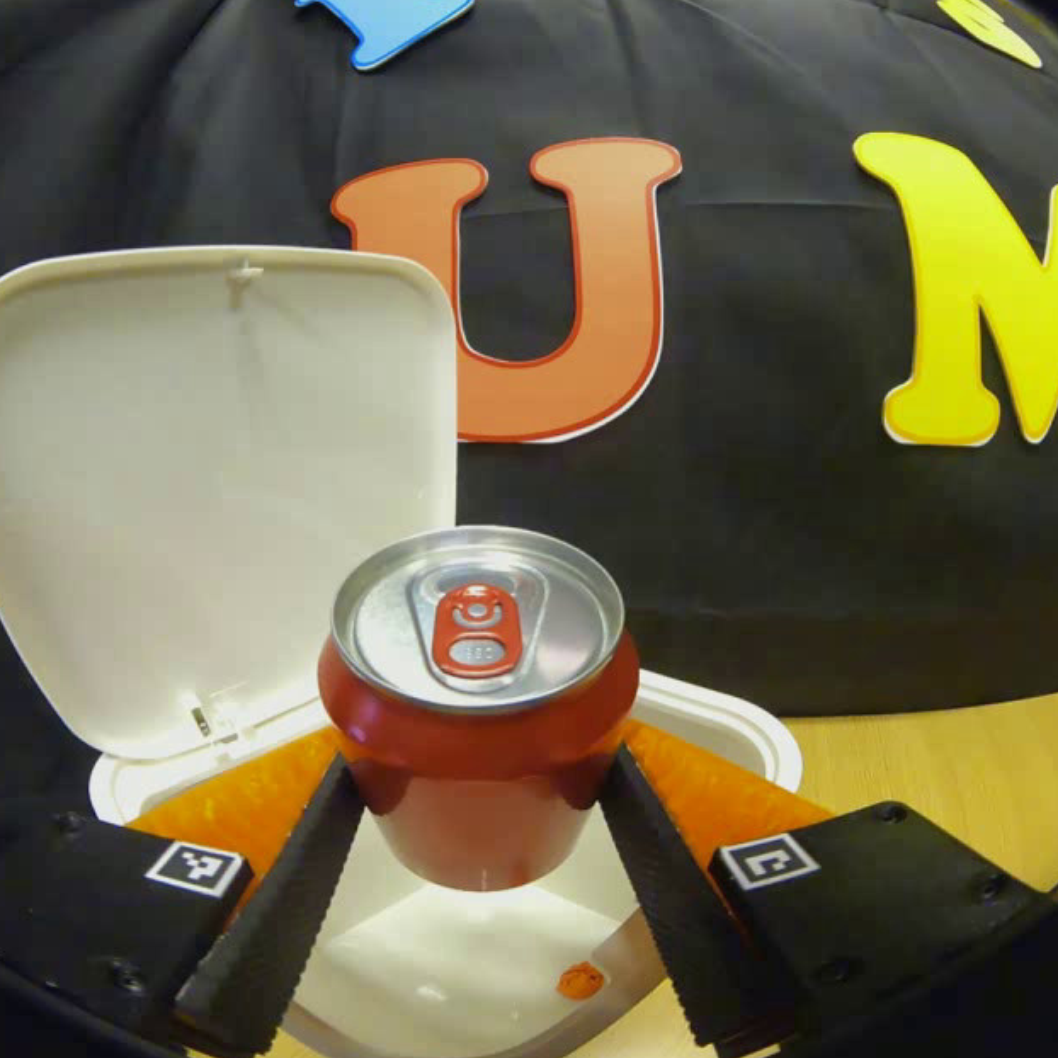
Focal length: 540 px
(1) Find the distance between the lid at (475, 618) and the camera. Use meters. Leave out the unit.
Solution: 0.098
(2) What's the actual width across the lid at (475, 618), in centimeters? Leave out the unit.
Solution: 5.4
